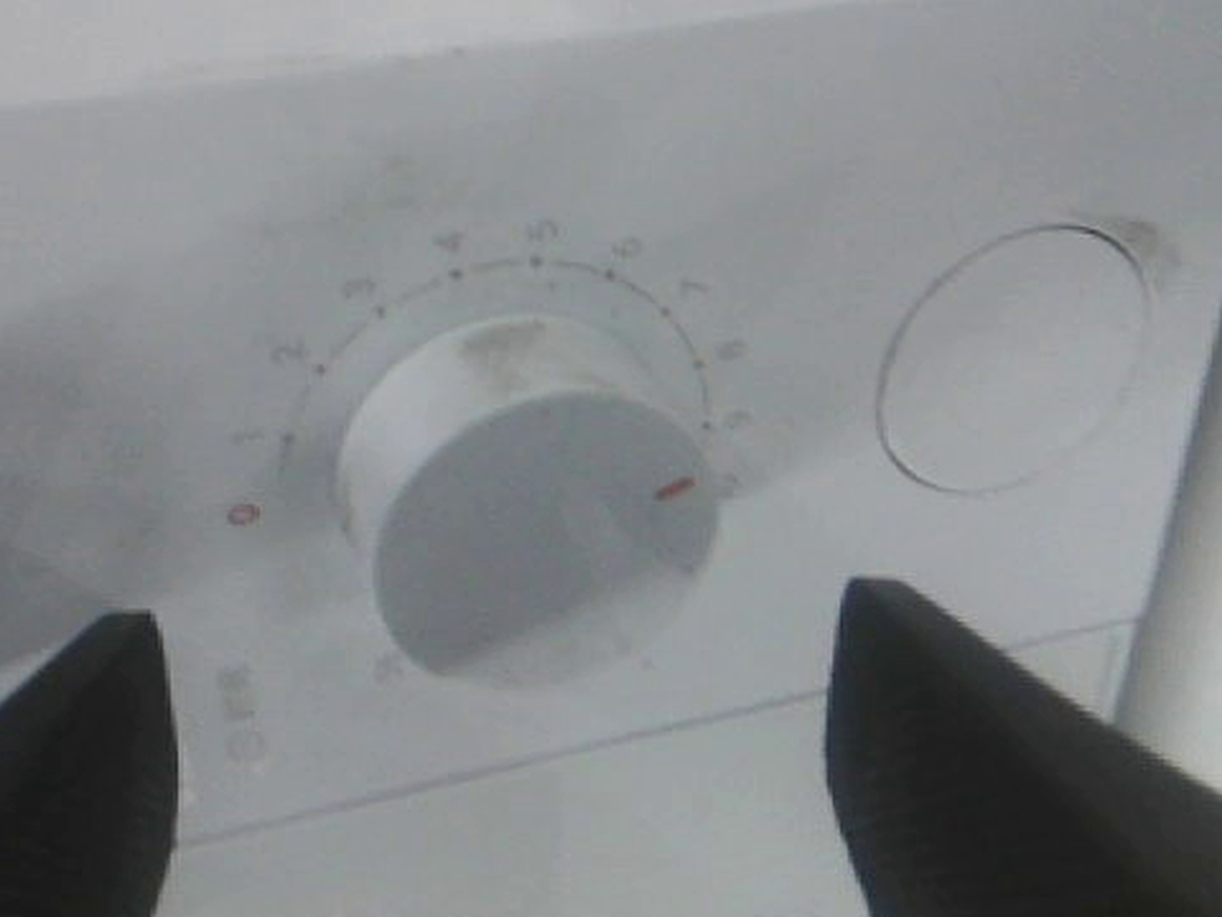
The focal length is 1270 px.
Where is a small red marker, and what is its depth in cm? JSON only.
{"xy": [675, 490], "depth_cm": 12.7}
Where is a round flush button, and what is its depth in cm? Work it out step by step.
Pixel: (1014, 362)
Opposite edges: (904, 469), (1122, 251)
Span in the image = sqrt((1122 - 904)^2 + (469 - 251)^2) = 308 px
True span: about 3.4 cm
Depth = focal length * true span / span in the image = 1270 * 3.4 / 308 = 14.0 cm
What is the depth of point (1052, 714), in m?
0.097
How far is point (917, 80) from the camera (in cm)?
13.0
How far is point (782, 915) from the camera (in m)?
0.192
